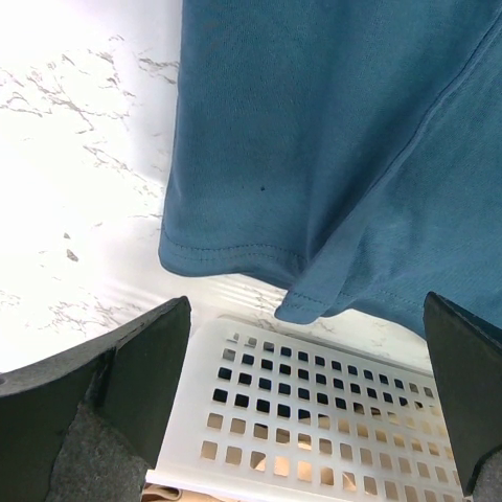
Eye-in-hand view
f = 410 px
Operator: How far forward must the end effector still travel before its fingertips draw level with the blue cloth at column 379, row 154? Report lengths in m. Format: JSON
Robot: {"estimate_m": 0.049}
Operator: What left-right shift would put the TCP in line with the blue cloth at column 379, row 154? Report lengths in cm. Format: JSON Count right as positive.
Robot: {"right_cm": 2.9}
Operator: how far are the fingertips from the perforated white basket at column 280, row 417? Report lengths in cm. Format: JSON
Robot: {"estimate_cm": 7.5}
